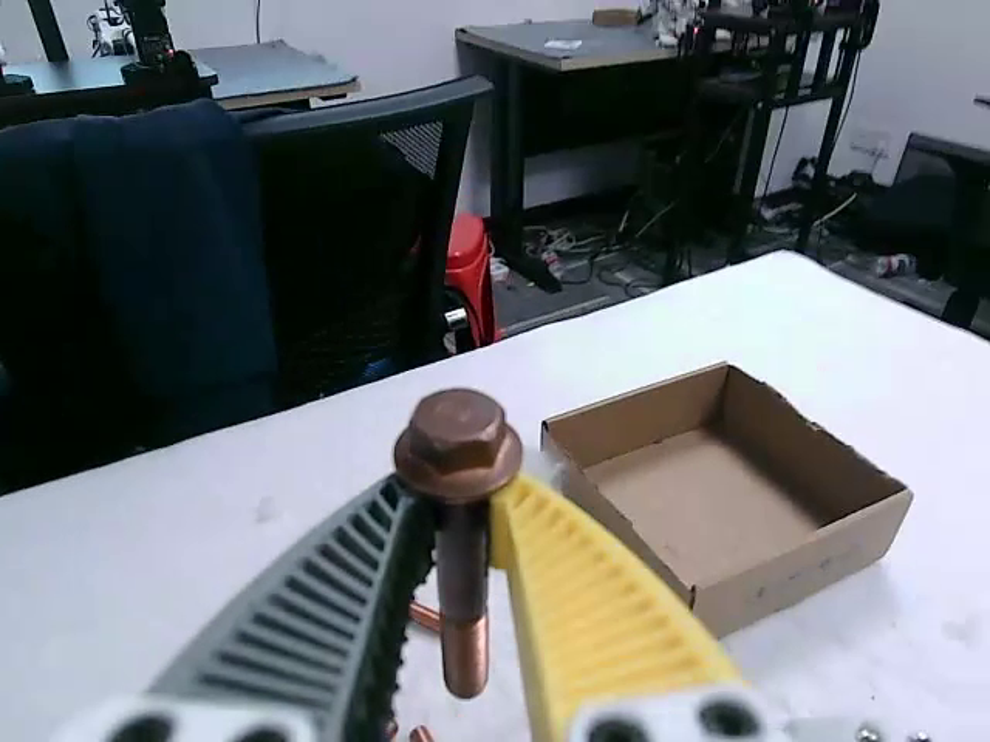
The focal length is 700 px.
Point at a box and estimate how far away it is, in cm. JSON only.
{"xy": [805, 543], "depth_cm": 34.8}
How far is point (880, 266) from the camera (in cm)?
227.5
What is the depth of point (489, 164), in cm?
227.6
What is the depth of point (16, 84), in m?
1.148
